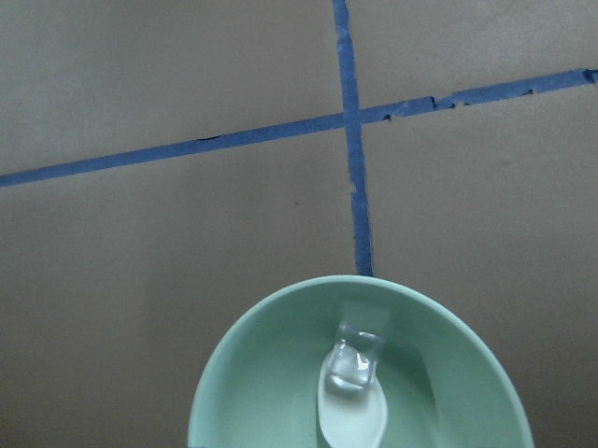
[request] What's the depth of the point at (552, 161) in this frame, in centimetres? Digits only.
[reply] 22.5
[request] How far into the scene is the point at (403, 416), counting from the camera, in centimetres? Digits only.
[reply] 21.3
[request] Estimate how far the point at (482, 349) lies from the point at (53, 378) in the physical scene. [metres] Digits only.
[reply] 0.263
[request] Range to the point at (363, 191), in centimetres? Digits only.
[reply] 25.0
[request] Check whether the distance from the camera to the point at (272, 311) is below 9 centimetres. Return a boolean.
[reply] False
